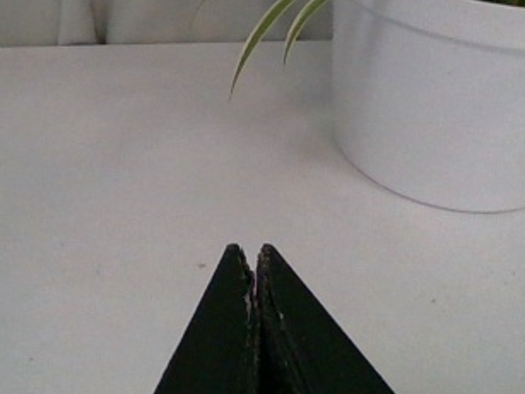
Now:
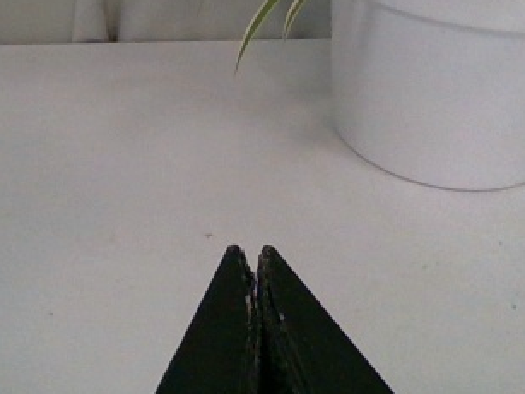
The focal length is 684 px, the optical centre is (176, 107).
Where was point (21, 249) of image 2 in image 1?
[0, 282]
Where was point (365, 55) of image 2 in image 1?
[369, 70]
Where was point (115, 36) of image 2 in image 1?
[104, 38]
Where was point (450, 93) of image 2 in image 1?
[462, 113]
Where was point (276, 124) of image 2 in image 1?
[273, 136]
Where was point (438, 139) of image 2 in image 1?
[447, 160]
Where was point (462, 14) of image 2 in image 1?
[477, 31]
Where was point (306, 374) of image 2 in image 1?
on the gripper
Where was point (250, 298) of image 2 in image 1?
on the gripper
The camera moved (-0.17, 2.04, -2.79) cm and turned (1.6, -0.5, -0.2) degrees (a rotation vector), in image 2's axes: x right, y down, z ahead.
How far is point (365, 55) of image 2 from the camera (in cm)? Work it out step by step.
Same point in image 1: (369, 70)
Lens distortion: small
Without the rotation = (369, 70) rotated by (-1.6, 0.5, 0.2) degrees = (375, 90)
Parallax in y = 90 - 55 = 35 px
Pixels from centre = 90 - 107 = -17 px
Depth = (focal length · move down - pixels from centre · move ahead) / parallax = (684 · 2.04 - (-17) · (-2.79)) / 35 = (1395.36 - 47.43) / 35 = 1347.93 / 35 = 38.5 cm
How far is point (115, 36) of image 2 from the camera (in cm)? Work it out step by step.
Same point in image 1: (104, 38)
Lens distortion: small
Without the rotation = (104, 38) rotated by (-1.6, 0.5, 0.2) degrees = (110, 57)
Parallax in y = 57 - 36 = 21 px
Pixels from centre = 57 - 107 = -50 px
Depth = (focal length · move down - pixels from centre · move ahead) / parallax = (684 · 2.04 - (-50) · (-2.79)) / 21 = (1395.36 - 139.5) / 21 = 1255.86 / 21 = 59.8 cm
